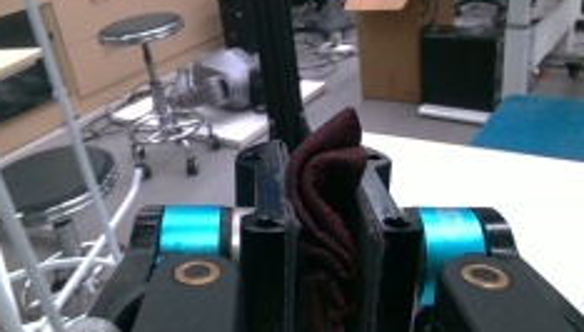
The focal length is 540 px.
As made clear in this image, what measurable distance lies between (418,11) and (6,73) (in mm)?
1605

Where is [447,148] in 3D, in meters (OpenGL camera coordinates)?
(0.206, 0.023, -0.737)

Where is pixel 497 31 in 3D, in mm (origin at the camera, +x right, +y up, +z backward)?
(791, 522, -2148)

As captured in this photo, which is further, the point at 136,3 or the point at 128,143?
the point at 136,3

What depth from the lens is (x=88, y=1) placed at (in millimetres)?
2751

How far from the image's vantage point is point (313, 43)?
3.455 m

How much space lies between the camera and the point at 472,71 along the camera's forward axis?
2.178 metres

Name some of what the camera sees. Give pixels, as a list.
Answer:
- dark red band [323,238]

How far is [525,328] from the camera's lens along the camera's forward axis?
0.063m

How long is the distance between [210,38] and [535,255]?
323.8 centimetres

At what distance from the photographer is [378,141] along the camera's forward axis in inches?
31.30

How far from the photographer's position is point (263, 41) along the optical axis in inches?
58.73

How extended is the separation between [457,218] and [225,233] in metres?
0.036

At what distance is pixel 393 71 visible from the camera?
2.418 m

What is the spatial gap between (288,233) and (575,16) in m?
2.858

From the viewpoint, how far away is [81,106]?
2816 mm

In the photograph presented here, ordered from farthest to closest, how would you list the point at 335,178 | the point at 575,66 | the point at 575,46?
the point at 575,46, the point at 575,66, the point at 335,178
